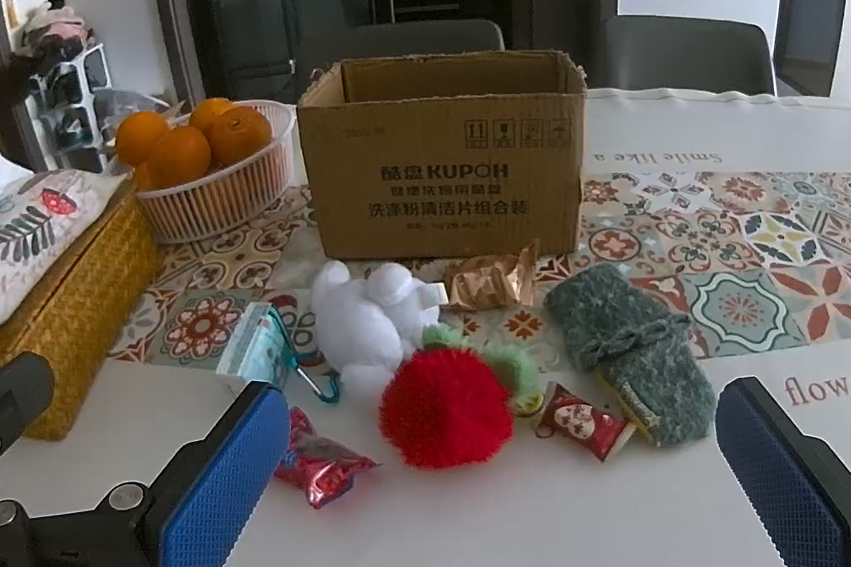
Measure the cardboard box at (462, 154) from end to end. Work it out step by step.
Actual size: about 22.6 cm
Endpoints: (304, 160), (582, 150)
Size in pixels = sqrt((582 - 304)^2 + (160 - 150)^2) = 278 px
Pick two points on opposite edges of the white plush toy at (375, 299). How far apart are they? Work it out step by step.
Actual size: about 8.3 cm
Endpoints: (328, 361), (401, 266)
Size in pixels = sqrt((401 - 328)^2 + (361 - 266)^2) = 120 px
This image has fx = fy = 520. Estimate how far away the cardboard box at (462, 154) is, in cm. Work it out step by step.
Distance = focal length * actual size / size in pixels = 520 * 22.6 / 278 = 42.3 cm
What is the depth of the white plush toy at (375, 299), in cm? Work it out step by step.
Distance = focal length * actual size / size in pixels = 520 * 8.3 / 120 = 36.0 cm
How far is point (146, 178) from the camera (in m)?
0.458
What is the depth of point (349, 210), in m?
0.434
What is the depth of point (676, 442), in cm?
29.4
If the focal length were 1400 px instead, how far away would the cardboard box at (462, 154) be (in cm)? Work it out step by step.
Distance = focal length * actual size / size in pixels = 1400 * 22.6 / 278 = 113.8 cm
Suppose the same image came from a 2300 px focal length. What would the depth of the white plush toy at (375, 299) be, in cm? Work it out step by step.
Distance = focal length * actual size / size in pixels = 2300 * 8.3 / 120 = 159.1 cm
